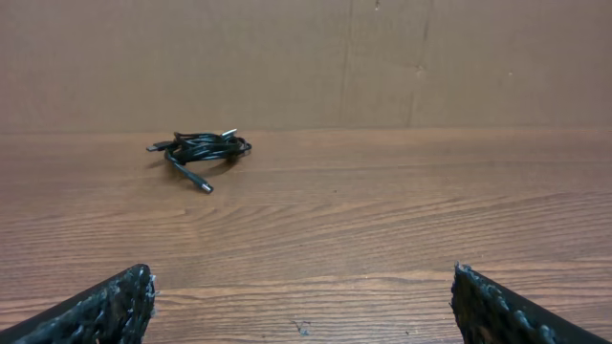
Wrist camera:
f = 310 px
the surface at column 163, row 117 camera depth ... 577mm
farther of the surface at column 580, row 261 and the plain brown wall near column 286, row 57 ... the plain brown wall near column 286, row 57
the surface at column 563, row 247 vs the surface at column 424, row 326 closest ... the surface at column 424, row 326
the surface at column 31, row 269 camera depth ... 300mm
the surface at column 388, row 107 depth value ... 619mm
